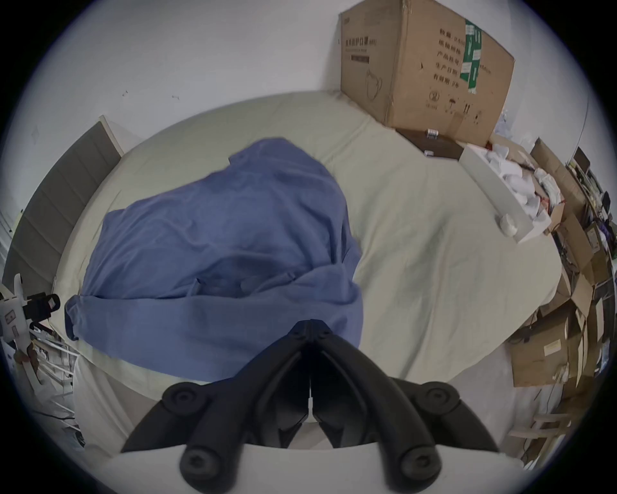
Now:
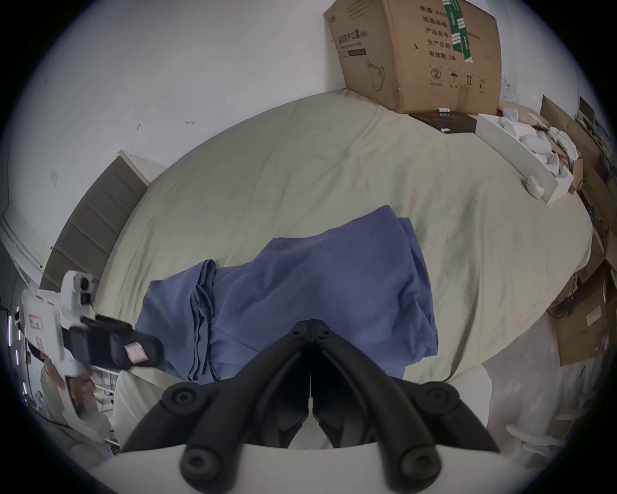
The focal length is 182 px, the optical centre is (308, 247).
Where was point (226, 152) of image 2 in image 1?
[203, 135]
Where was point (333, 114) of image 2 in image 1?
[319, 115]
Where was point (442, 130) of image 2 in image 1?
[425, 152]
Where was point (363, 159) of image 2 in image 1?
[337, 169]
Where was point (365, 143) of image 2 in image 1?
[344, 152]
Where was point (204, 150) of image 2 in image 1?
[184, 127]
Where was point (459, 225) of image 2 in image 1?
[420, 255]
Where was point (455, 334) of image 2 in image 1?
[398, 362]
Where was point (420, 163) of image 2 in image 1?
[395, 183]
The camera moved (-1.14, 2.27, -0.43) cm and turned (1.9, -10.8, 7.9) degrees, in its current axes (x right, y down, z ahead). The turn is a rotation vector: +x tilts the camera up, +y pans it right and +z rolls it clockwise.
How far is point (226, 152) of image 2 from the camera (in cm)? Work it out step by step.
Same point in image 1: (203, 135)
Lens distortion: too large to triangulate
Depth by eye ≈ 57.0 cm
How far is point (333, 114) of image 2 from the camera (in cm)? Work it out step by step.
Same point in image 1: (319, 115)
Lens distortion: too large to triangulate
Depth by eye ≈ 49.5 cm
